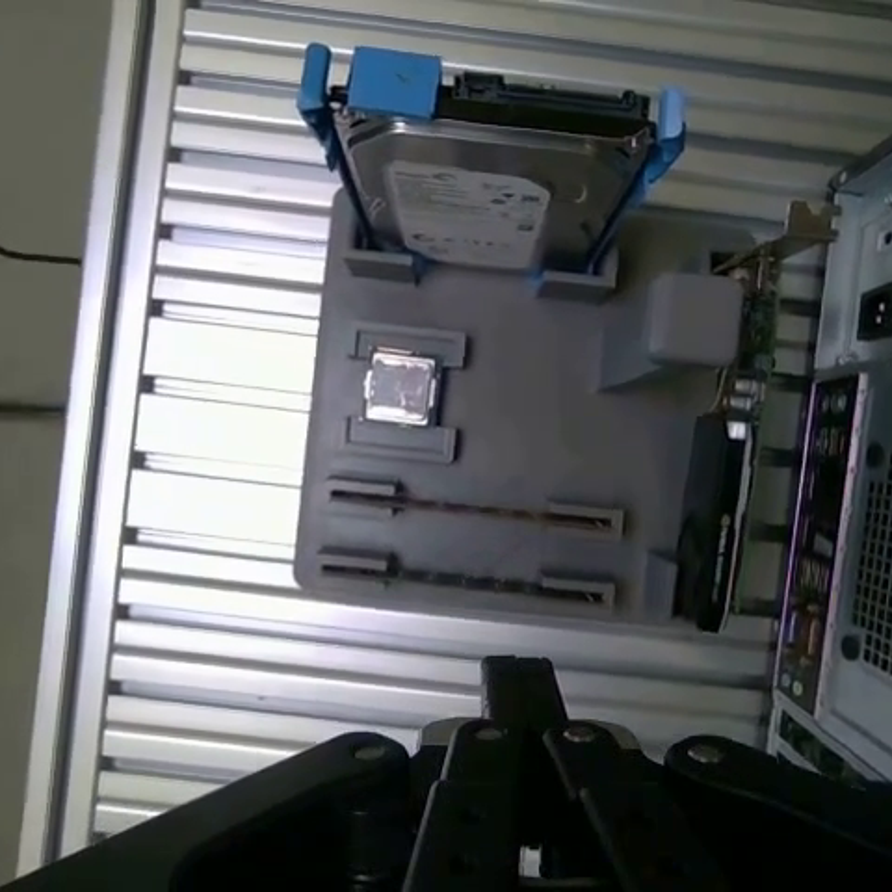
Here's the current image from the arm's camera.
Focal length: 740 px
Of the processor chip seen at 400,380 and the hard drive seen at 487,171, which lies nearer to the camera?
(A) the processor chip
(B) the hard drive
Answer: (B)
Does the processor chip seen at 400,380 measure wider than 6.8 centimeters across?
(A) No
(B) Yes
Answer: (A)
